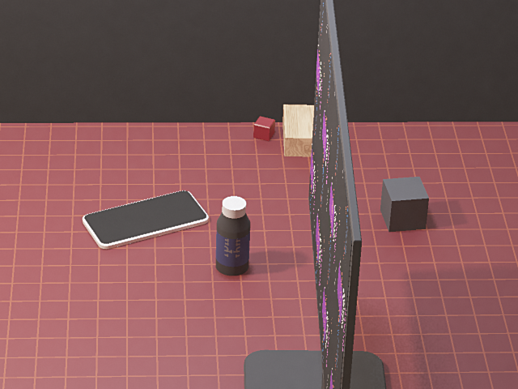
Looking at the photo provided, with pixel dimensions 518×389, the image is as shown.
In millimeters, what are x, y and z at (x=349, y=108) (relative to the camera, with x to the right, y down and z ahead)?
(149, -143, 3030)

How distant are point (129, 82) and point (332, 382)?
3.877ft

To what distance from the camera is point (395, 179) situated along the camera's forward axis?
8.126 feet

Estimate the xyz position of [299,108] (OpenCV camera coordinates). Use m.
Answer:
(0.059, -0.125, 2.652)

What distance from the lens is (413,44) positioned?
2.97 meters

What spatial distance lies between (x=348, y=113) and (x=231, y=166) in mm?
501

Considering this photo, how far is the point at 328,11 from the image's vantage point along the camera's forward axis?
6.663ft

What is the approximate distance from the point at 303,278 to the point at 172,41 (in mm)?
692

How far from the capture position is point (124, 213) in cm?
246.5

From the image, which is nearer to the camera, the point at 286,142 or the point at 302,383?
the point at 302,383

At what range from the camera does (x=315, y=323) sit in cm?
230.0

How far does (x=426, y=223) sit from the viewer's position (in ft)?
8.10

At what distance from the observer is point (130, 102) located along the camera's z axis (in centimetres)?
299.9

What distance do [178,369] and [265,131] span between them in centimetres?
51.7

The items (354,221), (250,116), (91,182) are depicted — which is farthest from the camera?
(250,116)

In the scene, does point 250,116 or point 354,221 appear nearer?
point 354,221

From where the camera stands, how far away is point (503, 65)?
2999 mm
